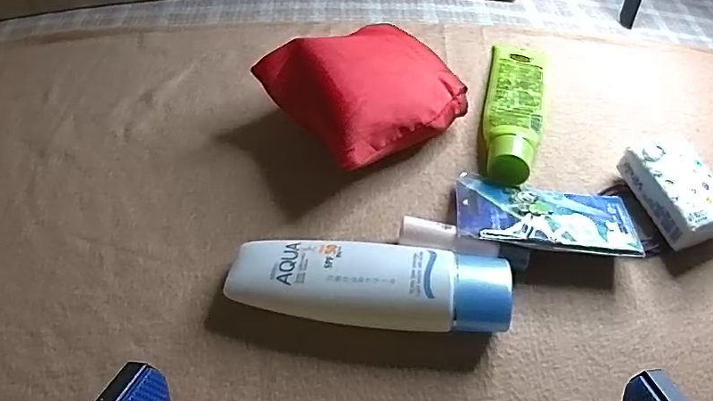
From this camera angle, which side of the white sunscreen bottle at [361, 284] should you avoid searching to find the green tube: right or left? Left.
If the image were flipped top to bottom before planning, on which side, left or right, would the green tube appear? Right.
